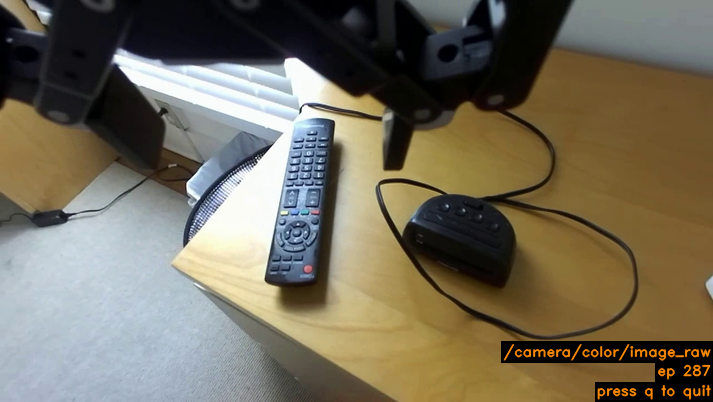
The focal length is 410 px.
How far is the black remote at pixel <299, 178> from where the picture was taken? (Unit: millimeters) 432 mm
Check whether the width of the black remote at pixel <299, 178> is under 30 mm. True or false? false
